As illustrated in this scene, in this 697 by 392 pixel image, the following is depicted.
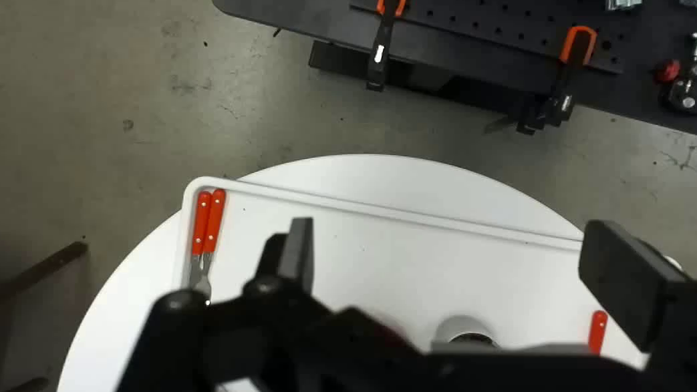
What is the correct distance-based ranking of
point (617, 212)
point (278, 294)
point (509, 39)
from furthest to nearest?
point (617, 212) > point (509, 39) > point (278, 294)

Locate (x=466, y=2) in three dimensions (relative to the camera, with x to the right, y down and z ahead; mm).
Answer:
(131, -216, 539)

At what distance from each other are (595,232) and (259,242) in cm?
56.9

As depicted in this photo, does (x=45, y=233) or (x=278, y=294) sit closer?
(x=278, y=294)

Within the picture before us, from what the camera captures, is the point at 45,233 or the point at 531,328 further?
the point at 45,233

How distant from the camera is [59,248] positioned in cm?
146.4

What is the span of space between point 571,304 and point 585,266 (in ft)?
1.86

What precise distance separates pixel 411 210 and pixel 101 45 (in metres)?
1.18

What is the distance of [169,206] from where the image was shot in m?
1.44

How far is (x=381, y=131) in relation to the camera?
1379 mm

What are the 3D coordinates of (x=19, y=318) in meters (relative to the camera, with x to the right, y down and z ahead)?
(-0.982, 0.367, 1.485)

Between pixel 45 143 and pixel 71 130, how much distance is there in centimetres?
8.9

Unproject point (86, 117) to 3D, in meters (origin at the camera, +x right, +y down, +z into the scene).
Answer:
(-0.765, -0.229, 1.433)

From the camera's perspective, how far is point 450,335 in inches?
26.21

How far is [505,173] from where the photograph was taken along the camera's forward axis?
1351mm

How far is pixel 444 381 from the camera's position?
0.08 meters

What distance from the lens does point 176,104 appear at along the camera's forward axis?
141.4 cm

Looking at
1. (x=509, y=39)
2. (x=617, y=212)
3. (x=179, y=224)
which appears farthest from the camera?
(x=617, y=212)

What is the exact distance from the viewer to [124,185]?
1442mm

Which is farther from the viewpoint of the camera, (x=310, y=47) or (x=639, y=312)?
(x=310, y=47)

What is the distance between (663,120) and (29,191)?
1.59 metres

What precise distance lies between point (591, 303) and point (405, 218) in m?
0.27

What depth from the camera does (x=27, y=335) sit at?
4.879ft
